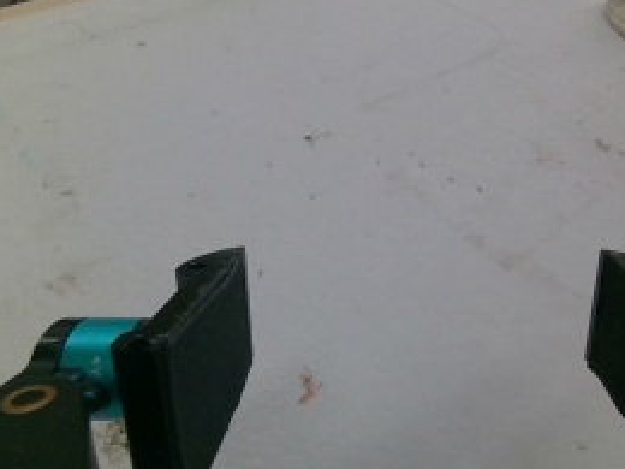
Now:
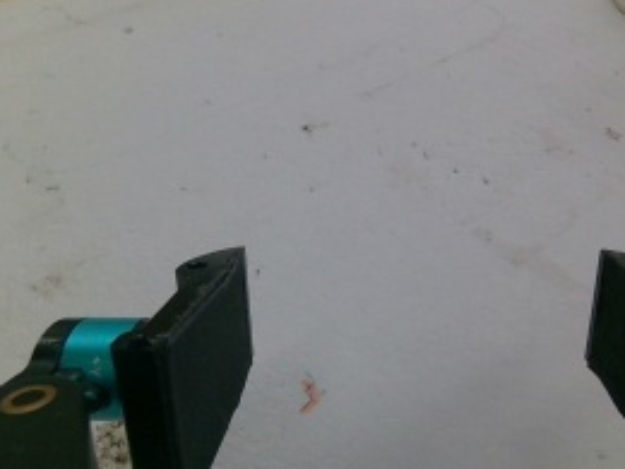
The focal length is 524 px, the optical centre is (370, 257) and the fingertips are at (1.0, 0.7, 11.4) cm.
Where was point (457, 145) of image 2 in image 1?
[452, 155]
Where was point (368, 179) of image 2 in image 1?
[367, 186]
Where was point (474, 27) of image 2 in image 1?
[472, 43]
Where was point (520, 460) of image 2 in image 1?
[509, 452]
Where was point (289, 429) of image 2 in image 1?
[287, 419]
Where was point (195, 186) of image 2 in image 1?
[203, 192]
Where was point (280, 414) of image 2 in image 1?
[278, 406]
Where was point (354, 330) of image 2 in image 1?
[350, 328]
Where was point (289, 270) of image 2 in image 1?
[290, 272]
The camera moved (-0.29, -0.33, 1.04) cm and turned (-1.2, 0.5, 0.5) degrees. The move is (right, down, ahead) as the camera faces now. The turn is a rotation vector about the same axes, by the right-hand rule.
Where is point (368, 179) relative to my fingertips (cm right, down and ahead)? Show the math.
In image 1: (367, 186)
Lens distortion: small
With the camera's turn undone = (367, 186) rotated by (1.2, -0.5, -0.5) degrees = (362, 175)
Shift in x = 362 − 368 = -6 px, too small to triangulate
Estimated depth ≈ 22.9 cm
Right of the camera = (x − centre x) × depth ÷ focal length = (368 − 370) × 22.9 ÷ 524 = -0.1 cm
Down from the camera = (y − centre y) × depth ÷ focal length = (179 − 257) × 22.9 ÷ 524 = -3.4 cm
Offset = (right, down, depth) − fingertips = (-0.1, -3.4, 22.9) − (1.0, 0.7, 11.4) = (-1.1, -4.1, 11.5) cm
Would the fingertips close on that exact spot? no
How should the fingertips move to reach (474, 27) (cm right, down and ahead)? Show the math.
In image 1: (472, 43)
Lens distortion: small
With the camera's turn undone = (472, 43) rotated by (1.2, -0.5, -0.5) degrees = (466, 30)
Shift in x = 466 − 474 = -8 px, too small to triangulate
Estimated depth ≈ 32.2 cm
Right of the camera = (x − centre x) × depth ÷ focal length = (474 − 370) × 32.2 ÷ 524 = 6.4 cm
Down from the camera = (y − centre y) × depth ÷ focal length = (27 − 257) × 32.2 ÷ 524 = -14.1 cm
Offset = (right, down, depth) − fingertips = (6.4, -14.1, 32.2) − (1.0, 0.7, 11.4) = (5.4, -14.8, 20.8) cm
Would the fingertips close on that exact spot? no
